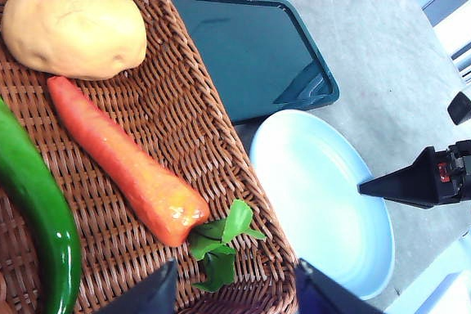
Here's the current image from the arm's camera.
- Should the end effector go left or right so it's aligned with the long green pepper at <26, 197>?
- To line up with the long green pepper at <26, 197>, the gripper must shift left.
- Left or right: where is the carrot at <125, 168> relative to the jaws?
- Aligning the TCP with the carrot at <125, 168> requires a shift to the left.
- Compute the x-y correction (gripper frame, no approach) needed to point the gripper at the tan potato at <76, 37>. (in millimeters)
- The sideways and vertical offset from the gripper's axis to the tan potato at <76, 37> is 103 mm to the left and 83 mm up.
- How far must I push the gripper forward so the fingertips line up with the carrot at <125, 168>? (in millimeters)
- The approach depth from the fingertips to the carrot at <125, 168> is about 132 mm.
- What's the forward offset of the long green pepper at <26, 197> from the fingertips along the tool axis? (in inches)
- Looking down the gripper's axis, the fingertips are behind the long green pepper at <26, 197> by 3.5 in.
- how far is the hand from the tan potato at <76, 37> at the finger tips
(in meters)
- The gap from the gripper tips to the tan potato at <76, 37> is around 0.202 m.
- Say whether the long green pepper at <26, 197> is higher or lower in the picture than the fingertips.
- The long green pepper at <26, 197> is higher in the picture.
